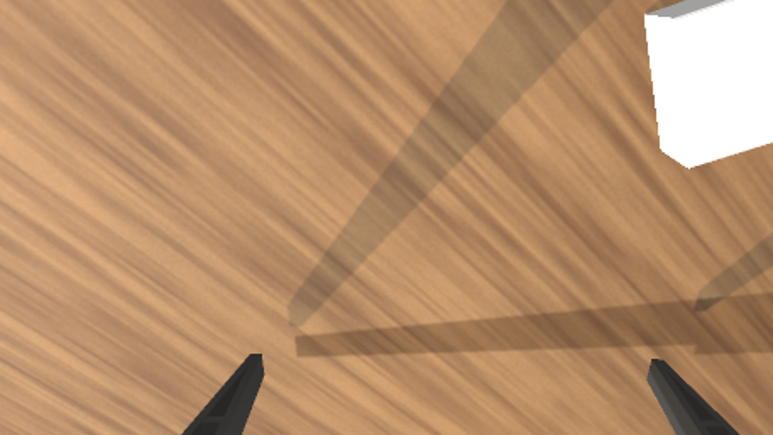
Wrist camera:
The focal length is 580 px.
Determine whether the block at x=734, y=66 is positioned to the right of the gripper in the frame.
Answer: yes
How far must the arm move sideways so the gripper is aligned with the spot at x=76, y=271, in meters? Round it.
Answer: 0.08 meters to the left
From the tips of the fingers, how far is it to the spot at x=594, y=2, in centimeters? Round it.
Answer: 8 centimeters
